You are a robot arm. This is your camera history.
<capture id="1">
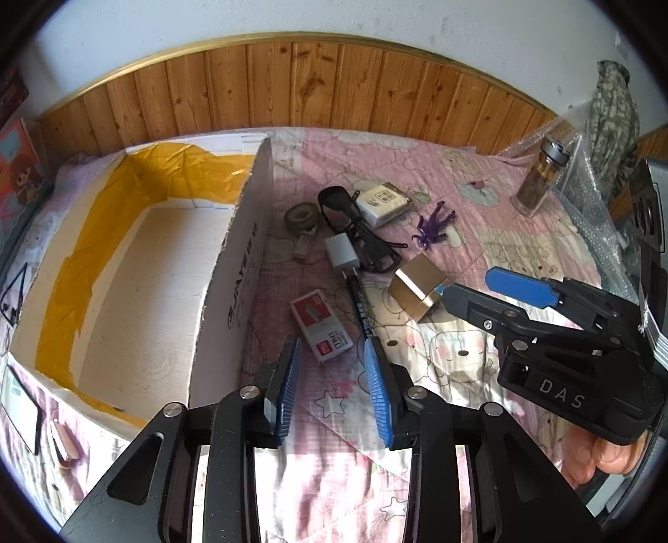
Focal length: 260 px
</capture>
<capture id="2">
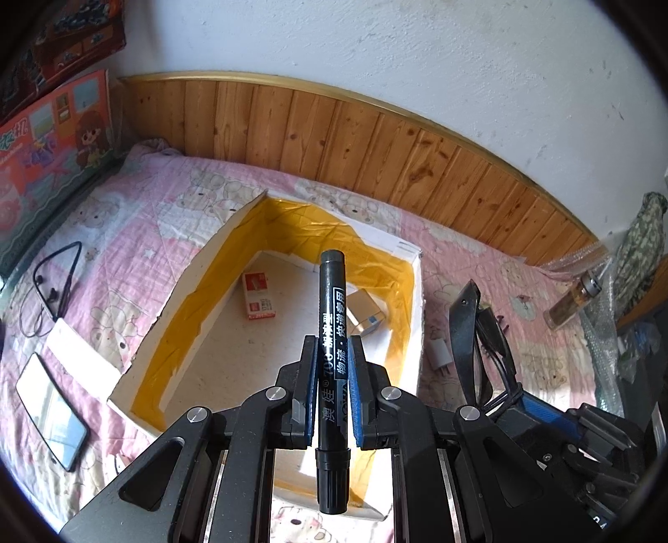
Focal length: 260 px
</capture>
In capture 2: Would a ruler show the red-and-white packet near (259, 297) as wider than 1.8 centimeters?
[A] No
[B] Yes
[B]
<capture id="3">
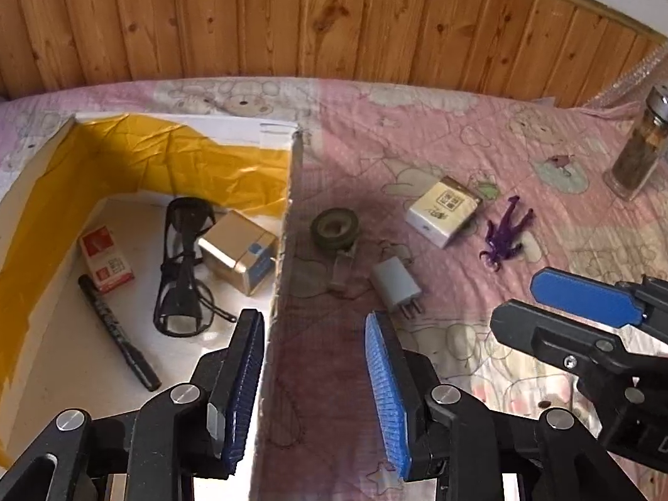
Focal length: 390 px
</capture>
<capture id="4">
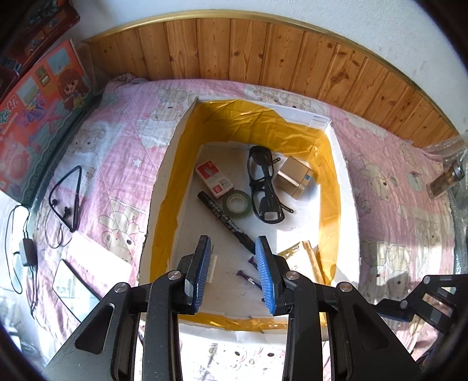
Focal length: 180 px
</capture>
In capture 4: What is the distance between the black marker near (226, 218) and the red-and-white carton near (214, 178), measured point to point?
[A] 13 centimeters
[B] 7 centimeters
[B]
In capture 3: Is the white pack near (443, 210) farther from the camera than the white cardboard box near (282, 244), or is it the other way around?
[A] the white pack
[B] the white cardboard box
[A]
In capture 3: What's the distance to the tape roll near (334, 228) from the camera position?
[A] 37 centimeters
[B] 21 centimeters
[A]
